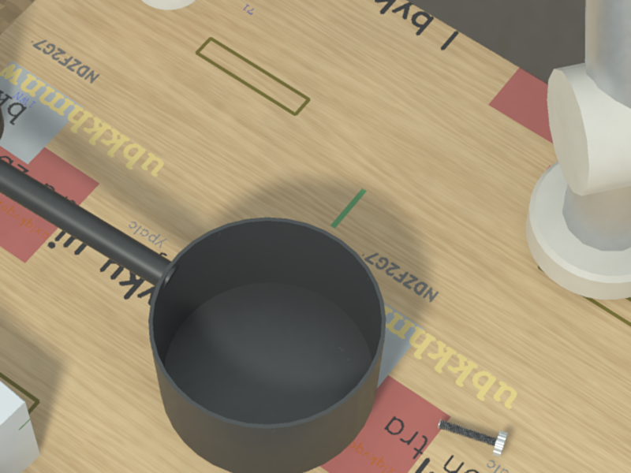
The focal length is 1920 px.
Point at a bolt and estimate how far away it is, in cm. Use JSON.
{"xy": [476, 436], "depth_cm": 142.1}
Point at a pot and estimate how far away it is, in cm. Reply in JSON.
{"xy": [248, 333], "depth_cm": 147.1}
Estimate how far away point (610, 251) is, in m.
1.474
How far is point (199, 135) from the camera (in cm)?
156.4
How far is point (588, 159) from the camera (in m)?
1.334
